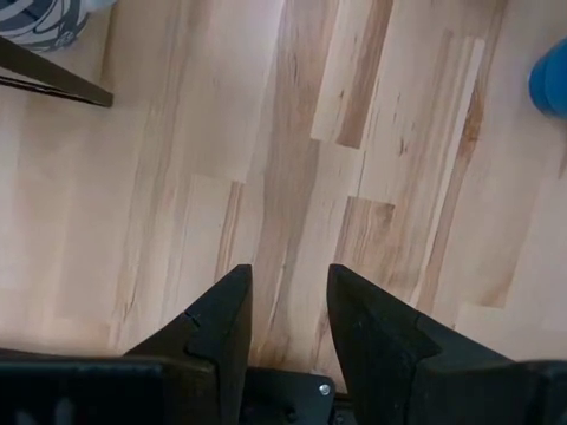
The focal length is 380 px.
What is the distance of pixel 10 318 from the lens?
0.975ft

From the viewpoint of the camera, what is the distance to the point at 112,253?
1.001ft

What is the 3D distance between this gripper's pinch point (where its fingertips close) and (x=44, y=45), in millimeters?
203

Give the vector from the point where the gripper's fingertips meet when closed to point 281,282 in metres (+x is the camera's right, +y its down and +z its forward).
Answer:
(-0.005, 0.041, 0.223)

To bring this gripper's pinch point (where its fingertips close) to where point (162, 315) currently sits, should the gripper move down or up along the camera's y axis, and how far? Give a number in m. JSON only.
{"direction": "down", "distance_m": 0.068}

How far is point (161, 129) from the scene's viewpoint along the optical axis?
29.9 cm

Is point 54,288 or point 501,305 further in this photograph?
point 501,305

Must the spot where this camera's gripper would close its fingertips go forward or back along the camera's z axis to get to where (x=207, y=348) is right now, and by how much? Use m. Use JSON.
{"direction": "back", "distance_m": 0.050}

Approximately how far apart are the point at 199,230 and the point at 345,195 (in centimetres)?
12.8

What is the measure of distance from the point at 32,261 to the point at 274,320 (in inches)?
8.13

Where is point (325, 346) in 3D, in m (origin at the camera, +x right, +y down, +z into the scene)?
(0.038, 0.122, 0.348)

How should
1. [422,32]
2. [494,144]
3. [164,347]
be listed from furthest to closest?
[494,144] → [422,32] → [164,347]

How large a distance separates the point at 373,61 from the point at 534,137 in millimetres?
165

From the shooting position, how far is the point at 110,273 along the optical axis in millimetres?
307

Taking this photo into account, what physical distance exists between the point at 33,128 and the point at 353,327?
301 mm

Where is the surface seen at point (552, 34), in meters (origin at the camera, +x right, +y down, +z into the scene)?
(0.234, -0.155, 0.347)

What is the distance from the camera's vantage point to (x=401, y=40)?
1.064 feet

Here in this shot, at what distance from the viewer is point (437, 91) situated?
0.335m

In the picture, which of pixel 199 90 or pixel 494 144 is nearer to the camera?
pixel 199 90

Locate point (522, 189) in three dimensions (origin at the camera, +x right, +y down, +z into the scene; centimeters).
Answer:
(21.8, -2.1, 36.1)

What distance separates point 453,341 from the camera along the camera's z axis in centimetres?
6.5

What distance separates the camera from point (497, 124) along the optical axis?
1.144 feet

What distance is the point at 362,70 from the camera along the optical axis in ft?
1.056

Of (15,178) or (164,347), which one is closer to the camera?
(164,347)

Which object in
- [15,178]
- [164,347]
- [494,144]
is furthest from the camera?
[494,144]

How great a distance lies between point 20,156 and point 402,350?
1.049 ft

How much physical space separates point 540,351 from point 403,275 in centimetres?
16.9
